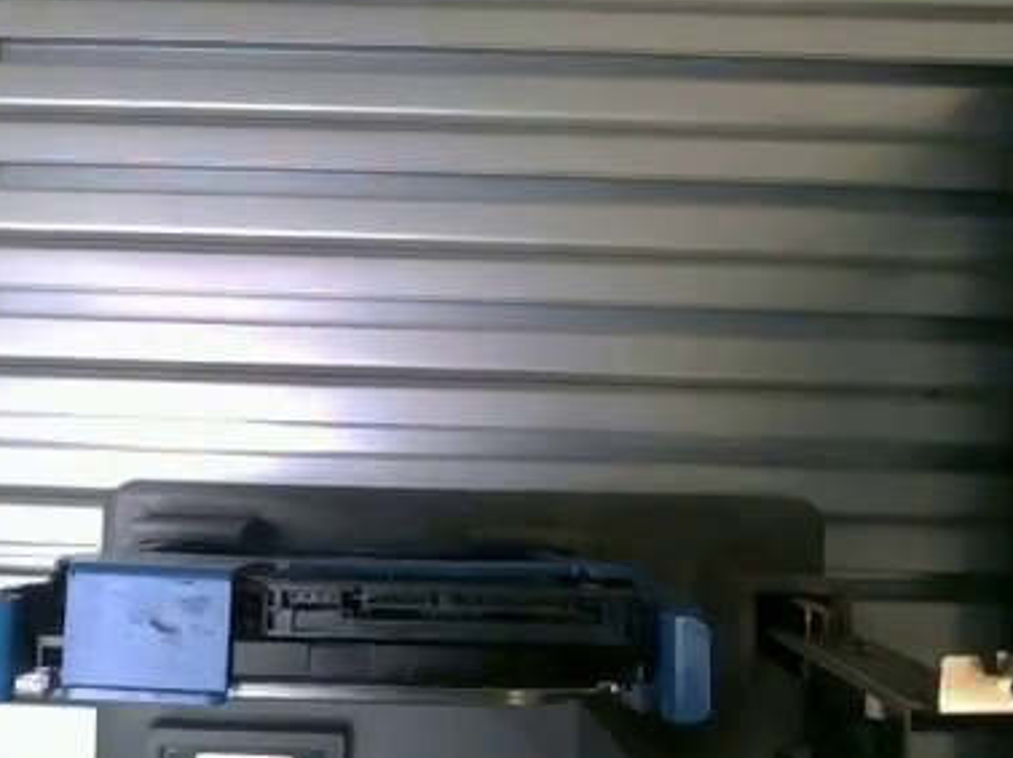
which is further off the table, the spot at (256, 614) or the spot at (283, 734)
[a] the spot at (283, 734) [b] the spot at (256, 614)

b

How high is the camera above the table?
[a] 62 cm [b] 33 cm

b

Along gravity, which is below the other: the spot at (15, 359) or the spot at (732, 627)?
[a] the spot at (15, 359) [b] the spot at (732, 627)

a

